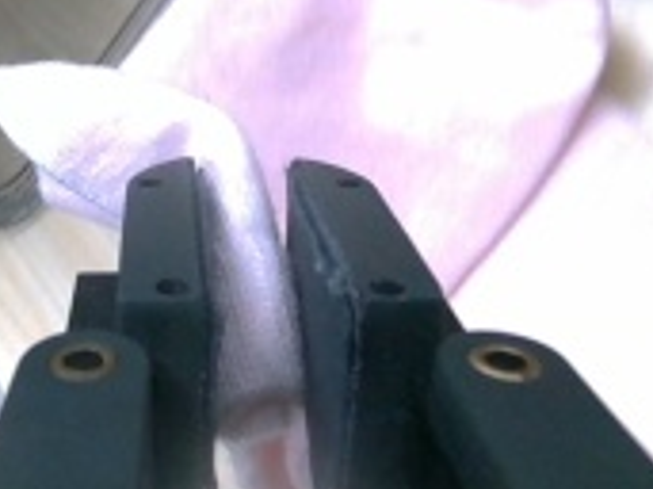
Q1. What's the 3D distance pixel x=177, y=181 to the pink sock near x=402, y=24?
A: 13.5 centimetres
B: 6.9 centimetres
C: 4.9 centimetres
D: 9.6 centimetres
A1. D

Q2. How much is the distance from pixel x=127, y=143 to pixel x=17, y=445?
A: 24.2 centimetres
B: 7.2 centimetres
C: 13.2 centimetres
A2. B

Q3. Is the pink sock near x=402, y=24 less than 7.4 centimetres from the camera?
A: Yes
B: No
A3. B

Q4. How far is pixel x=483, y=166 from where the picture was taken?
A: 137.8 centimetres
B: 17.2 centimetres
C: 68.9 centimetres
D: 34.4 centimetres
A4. B

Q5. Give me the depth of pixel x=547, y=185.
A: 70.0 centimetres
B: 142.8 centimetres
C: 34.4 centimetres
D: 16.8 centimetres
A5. D

